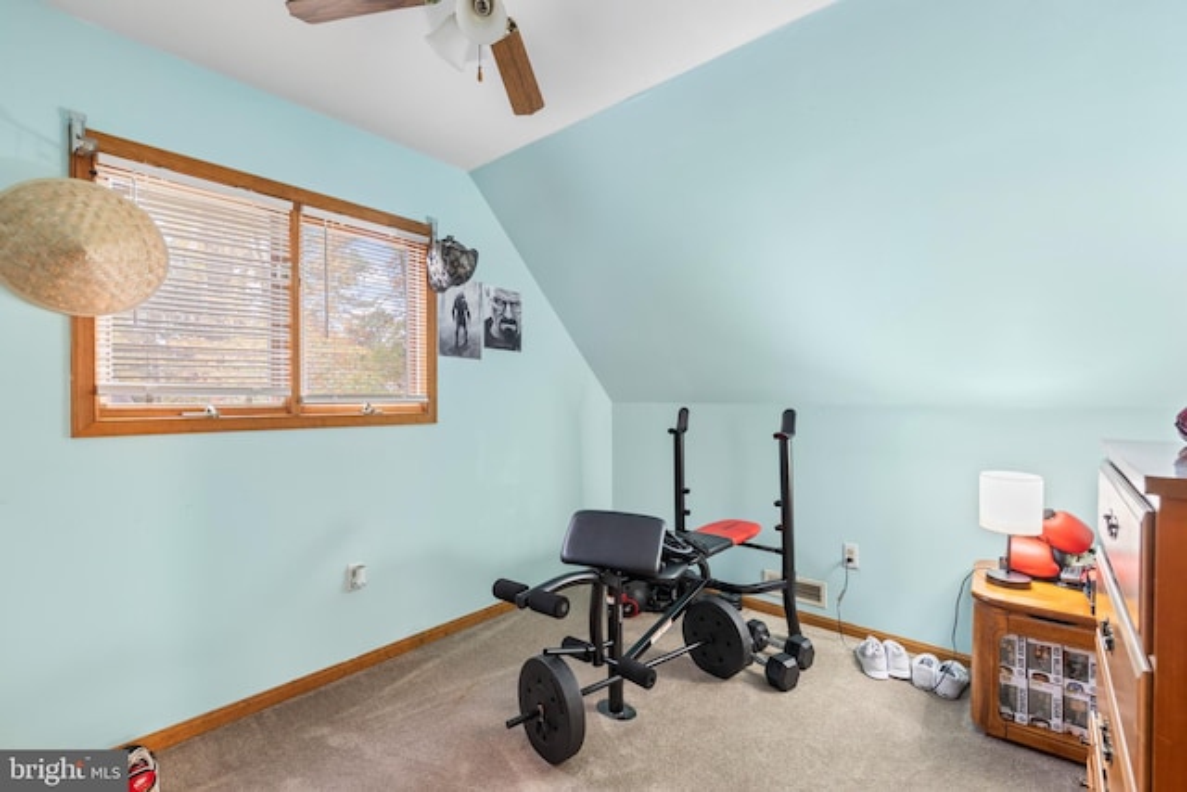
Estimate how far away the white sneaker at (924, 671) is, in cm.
246.1
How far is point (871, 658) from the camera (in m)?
2.59
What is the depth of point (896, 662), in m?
2.57
